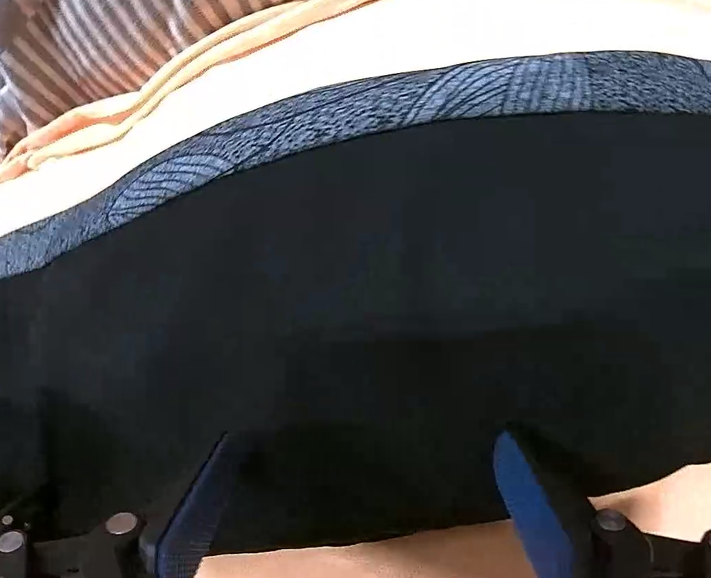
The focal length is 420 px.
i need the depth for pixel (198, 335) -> About 16.5 cm from the camera.
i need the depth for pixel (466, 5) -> About 19.2 cm from the camera.
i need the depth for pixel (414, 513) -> About 12.4 cm from the camera.
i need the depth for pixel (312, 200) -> About 16.6 cm from the camera.
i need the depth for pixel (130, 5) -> About 18.9 cm from the camera.
